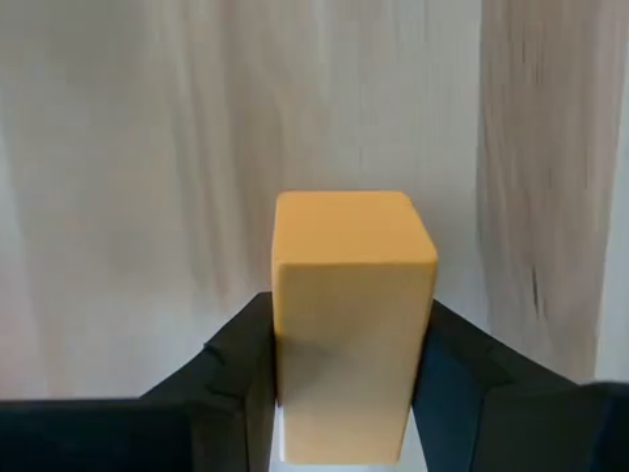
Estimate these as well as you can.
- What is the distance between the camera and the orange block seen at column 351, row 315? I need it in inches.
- 3.1 in
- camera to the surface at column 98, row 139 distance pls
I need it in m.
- 0.116 m
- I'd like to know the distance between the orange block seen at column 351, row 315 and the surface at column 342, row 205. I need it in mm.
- 28 mm
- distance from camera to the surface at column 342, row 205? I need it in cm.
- 9.6 cm
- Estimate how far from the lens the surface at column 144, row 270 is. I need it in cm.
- 12.4 cm
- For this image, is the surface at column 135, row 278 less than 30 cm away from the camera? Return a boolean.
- true
